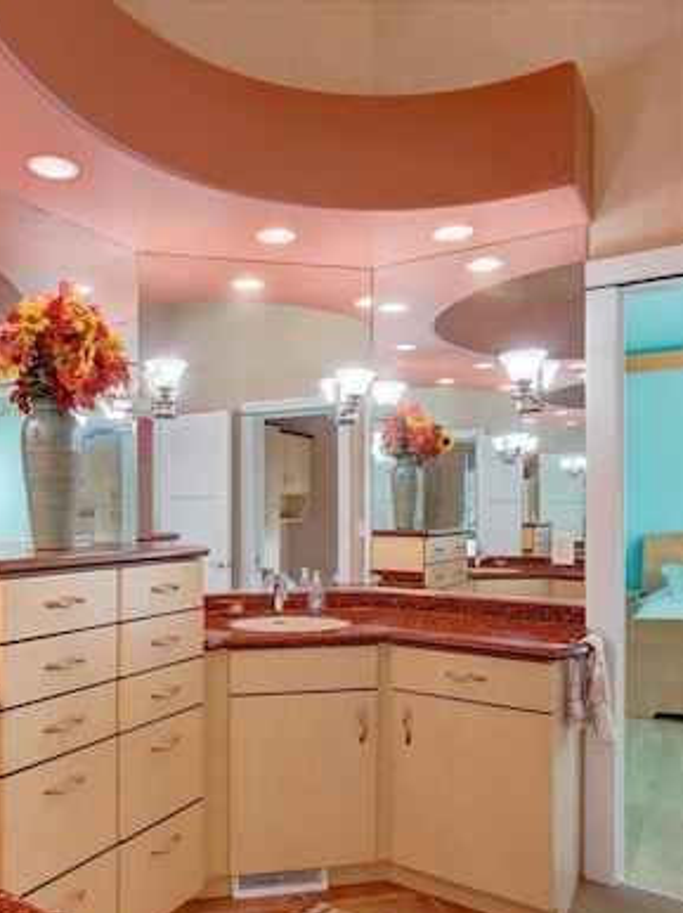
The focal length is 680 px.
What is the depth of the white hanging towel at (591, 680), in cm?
224.4
